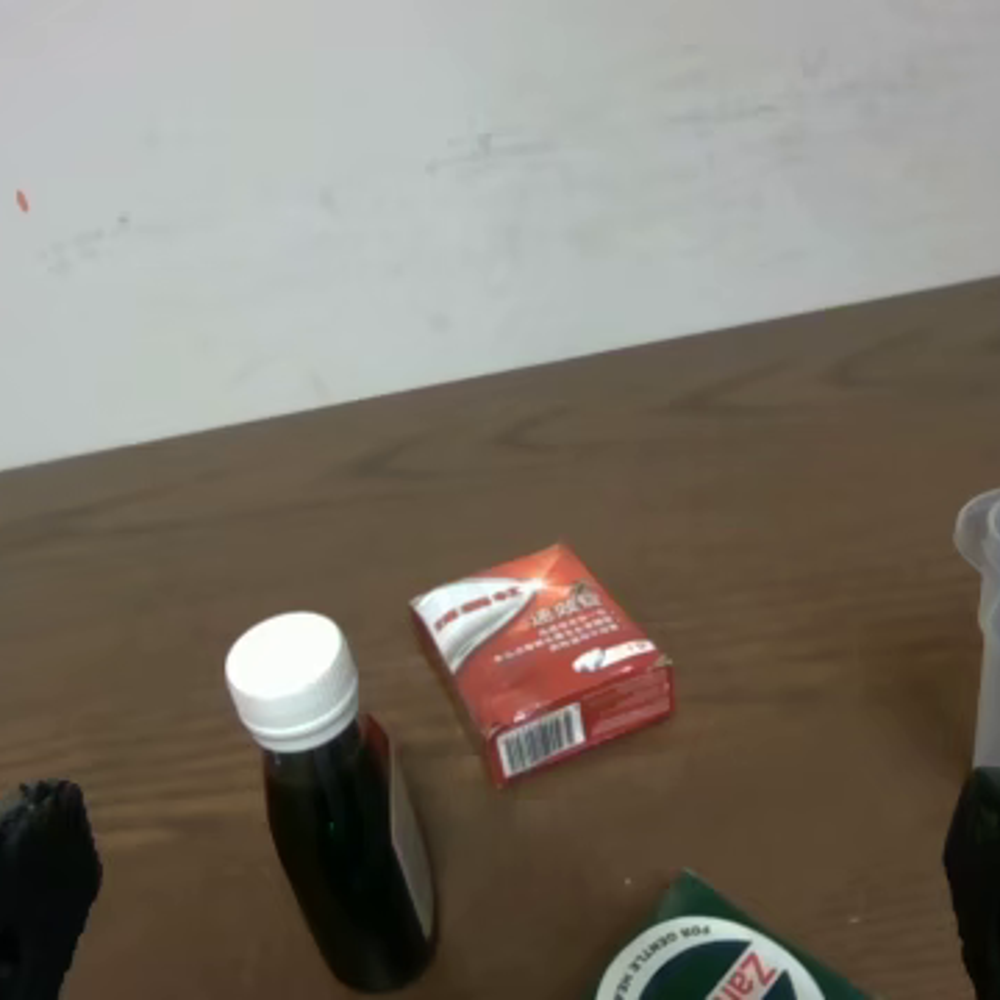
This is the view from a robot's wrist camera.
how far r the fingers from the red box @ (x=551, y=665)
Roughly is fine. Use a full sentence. From the fingertips, the distance to the red box comes to 22 cm.
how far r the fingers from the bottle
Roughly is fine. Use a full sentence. From the fingertips, the distance to the bottle comes to 15 cm.
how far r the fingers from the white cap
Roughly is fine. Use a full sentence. From the fingertips, the distance to the white cap comes to 13 cm.
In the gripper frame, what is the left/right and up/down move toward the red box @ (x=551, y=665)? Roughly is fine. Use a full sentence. To center the red box @ (x=551, y=665) on the tool axis, the gripper moves 2 cm to the right and 12 cm down.
